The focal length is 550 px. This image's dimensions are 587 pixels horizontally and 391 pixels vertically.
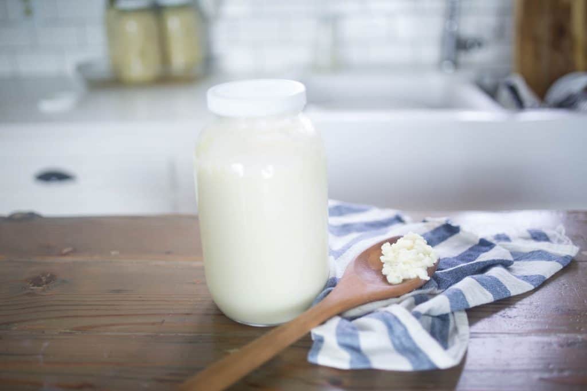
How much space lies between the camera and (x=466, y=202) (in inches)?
62.4

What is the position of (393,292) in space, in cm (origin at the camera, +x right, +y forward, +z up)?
(12, 67, -12)

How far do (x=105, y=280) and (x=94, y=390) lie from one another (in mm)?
240

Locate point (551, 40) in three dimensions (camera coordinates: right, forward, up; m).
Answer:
(0.87, 1.85, 0.52)

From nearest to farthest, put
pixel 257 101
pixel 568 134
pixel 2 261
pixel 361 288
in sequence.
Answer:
pixel 257 101 → pixel 361 288 → pixel 2 261 → pixel 568 134

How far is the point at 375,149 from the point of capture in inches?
60.9

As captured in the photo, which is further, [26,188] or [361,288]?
[26,188]

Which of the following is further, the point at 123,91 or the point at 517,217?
the point at 123,91

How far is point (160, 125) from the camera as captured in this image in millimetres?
1561

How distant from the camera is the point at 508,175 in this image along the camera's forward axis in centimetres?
154

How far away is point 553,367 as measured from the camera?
0.57 meters

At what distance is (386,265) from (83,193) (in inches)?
47.6

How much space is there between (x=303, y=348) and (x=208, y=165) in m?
0.23

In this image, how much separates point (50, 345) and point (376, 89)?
1596 mm

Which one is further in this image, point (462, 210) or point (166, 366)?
point (462, 210)

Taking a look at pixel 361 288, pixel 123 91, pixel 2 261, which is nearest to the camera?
pixel 361 288

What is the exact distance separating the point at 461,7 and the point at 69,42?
1505 millimetres

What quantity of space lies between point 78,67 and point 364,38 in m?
1.05

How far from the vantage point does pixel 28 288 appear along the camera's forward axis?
0.76m

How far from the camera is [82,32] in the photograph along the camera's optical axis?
7.06ft

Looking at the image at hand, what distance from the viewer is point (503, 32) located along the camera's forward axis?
2.04m

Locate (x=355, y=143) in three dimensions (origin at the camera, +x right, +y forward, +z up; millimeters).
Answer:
(174, 1542, 145)

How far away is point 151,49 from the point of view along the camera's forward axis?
76.1 inches
